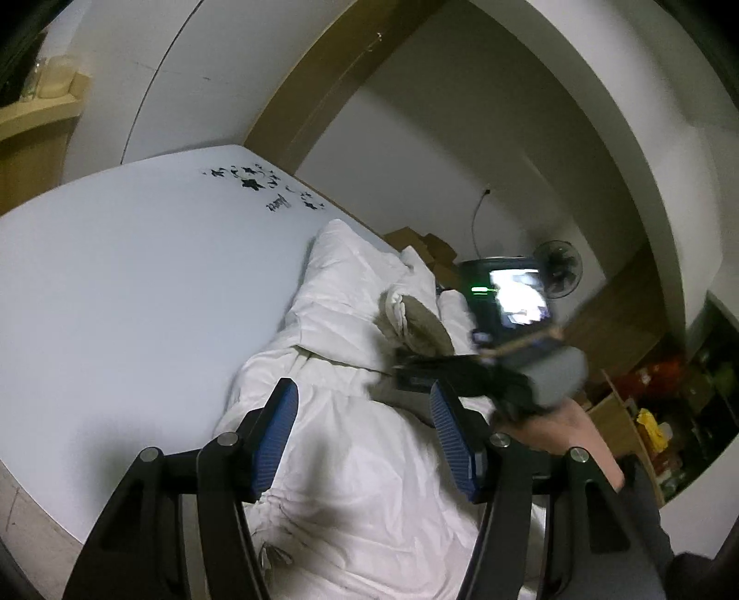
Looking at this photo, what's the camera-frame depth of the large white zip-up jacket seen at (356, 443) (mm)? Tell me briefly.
Looks like 211 millimetres.

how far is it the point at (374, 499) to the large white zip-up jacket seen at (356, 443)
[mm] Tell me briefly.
I'd say 48 millimetres.

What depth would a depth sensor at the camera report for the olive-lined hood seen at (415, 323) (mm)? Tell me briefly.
344 millimetres or so.

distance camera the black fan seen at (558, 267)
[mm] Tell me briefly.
Depth: 1696 millimetres.

